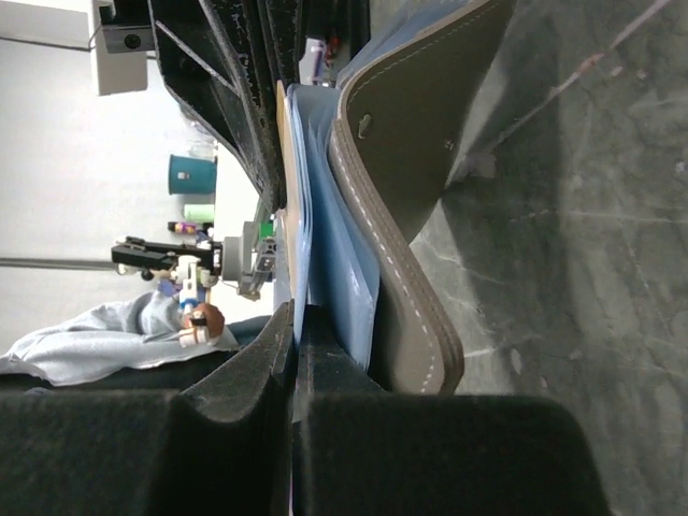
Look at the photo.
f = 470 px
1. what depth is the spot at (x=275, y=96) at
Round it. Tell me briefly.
It's about 14 cm away.
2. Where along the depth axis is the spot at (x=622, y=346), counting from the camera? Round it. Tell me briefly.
Maybe 13 cm.
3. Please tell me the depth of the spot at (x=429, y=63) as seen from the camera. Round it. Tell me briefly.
The spot at (x=429, y=63) sits about 13 cm away.
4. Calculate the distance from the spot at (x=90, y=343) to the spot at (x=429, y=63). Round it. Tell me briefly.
Approximately 112 cm.
